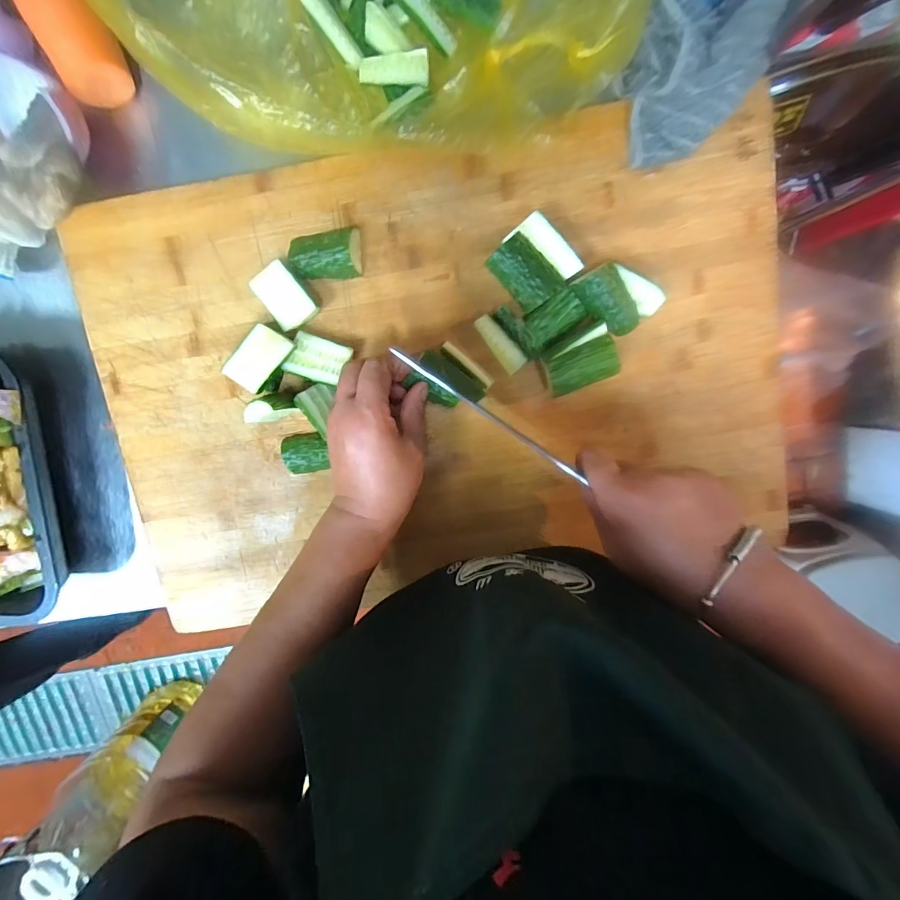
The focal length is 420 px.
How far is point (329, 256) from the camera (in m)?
0.34
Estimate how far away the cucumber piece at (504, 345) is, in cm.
36.0
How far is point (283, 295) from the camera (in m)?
0.34
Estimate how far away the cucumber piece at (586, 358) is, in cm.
35.2
